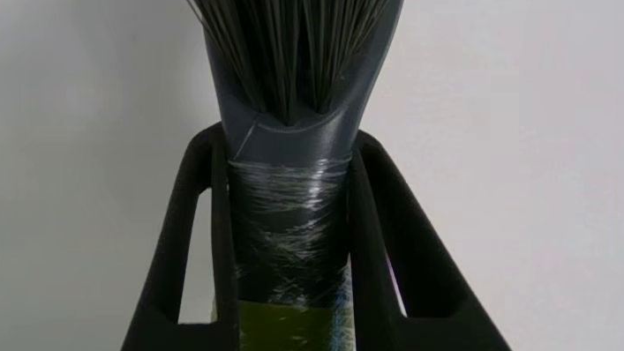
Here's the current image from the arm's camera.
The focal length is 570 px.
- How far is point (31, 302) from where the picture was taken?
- 19.5cm.
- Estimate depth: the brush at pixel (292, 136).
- 9.9cm.
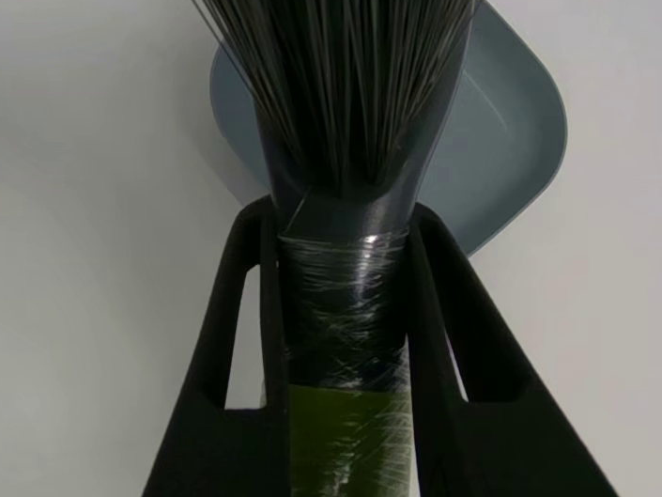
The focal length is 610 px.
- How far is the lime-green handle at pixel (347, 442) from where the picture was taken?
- 10.8cm.
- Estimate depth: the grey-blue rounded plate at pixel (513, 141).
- 28.1cm.
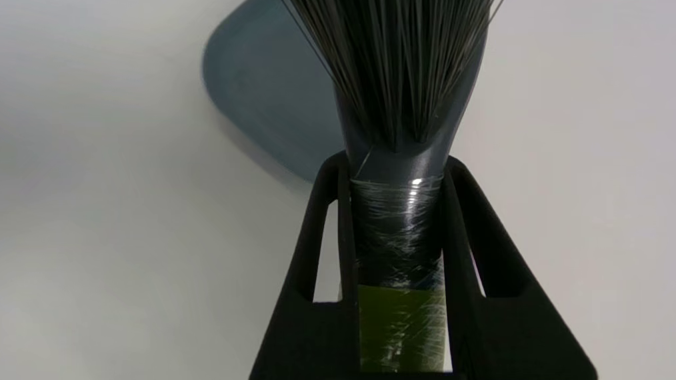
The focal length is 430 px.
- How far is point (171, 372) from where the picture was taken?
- 23.1cm.
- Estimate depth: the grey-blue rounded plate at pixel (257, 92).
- 26.9cm.
